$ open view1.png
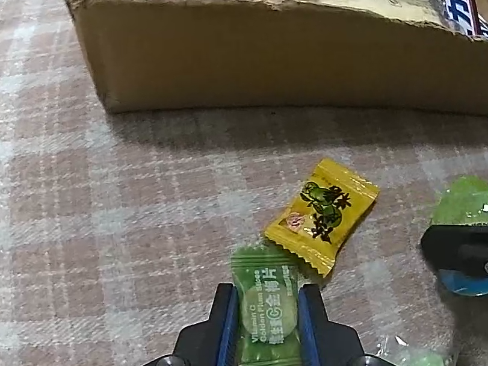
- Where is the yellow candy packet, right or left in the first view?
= right
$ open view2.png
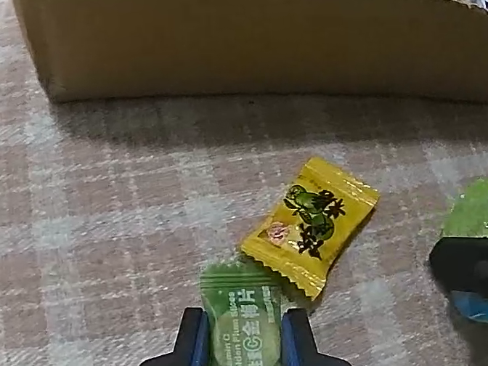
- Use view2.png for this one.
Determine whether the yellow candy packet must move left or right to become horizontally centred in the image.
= left
